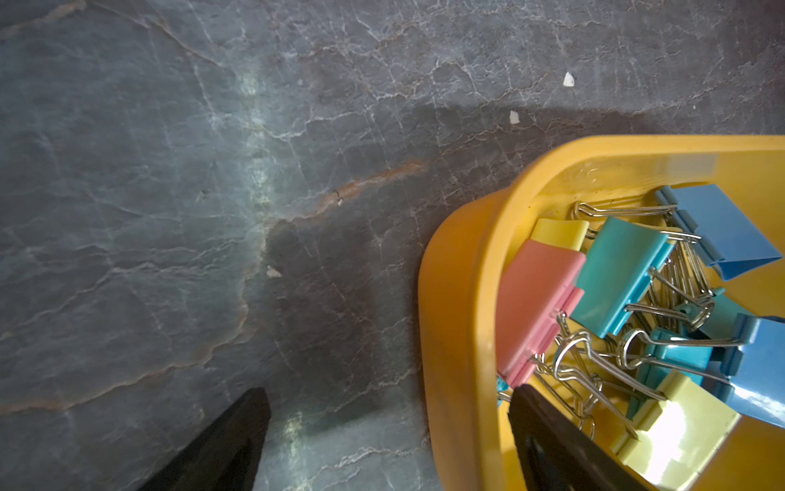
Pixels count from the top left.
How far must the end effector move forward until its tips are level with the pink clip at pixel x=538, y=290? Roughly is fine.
Still 0.03m.
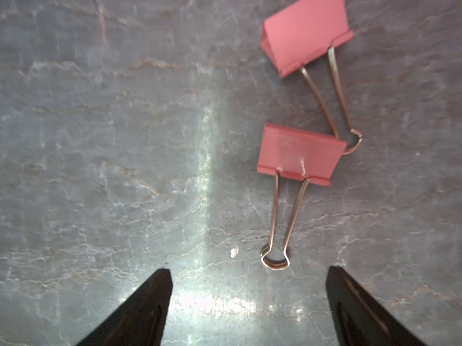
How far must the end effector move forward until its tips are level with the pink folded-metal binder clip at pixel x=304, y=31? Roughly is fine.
Still 0.08m.
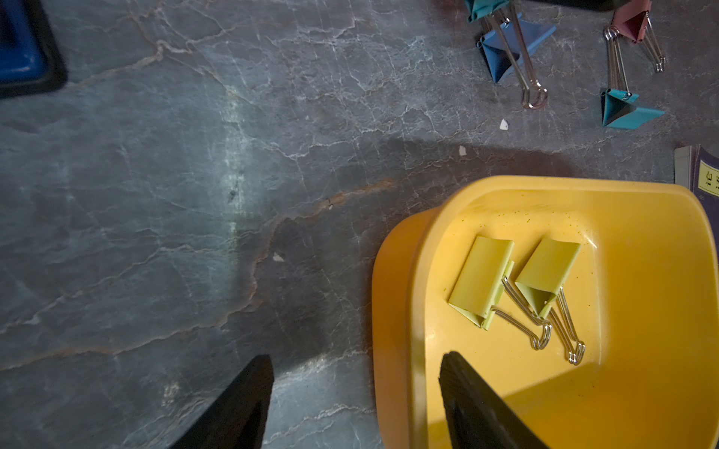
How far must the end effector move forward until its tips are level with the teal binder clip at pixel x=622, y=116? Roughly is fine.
Still 0.19m.
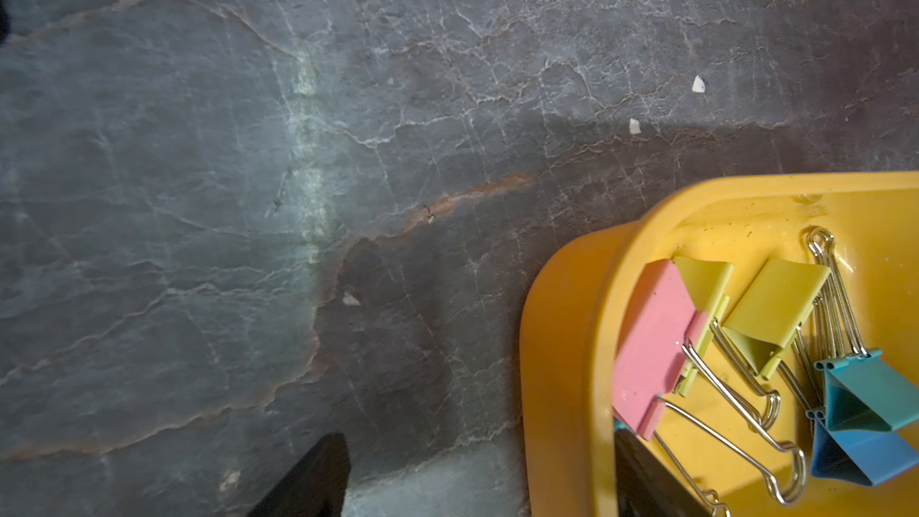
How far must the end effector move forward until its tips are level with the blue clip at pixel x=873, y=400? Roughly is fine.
Still 0.06m.
